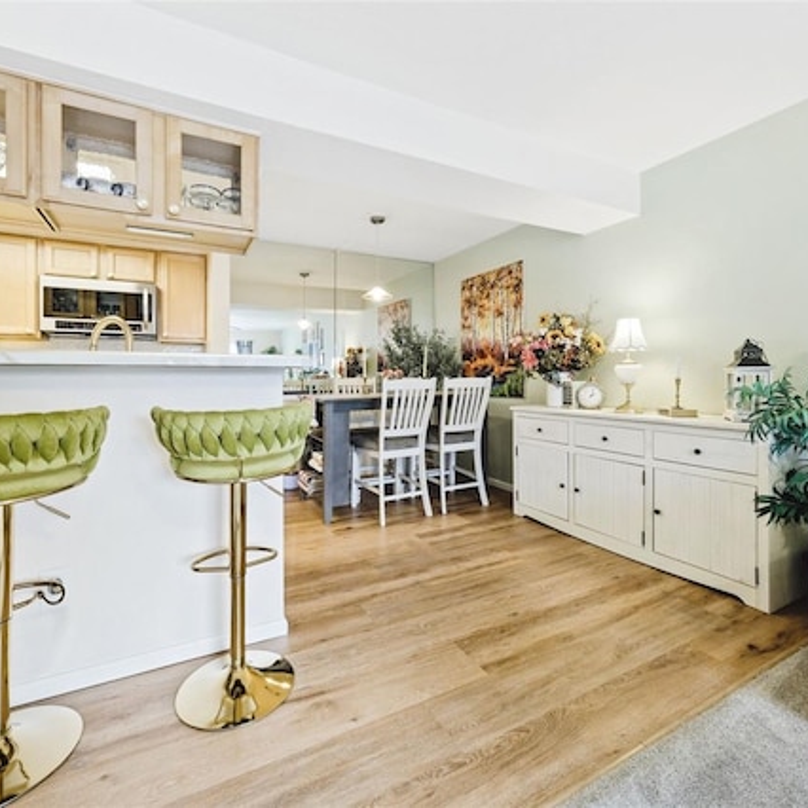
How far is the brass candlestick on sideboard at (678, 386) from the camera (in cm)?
271.9
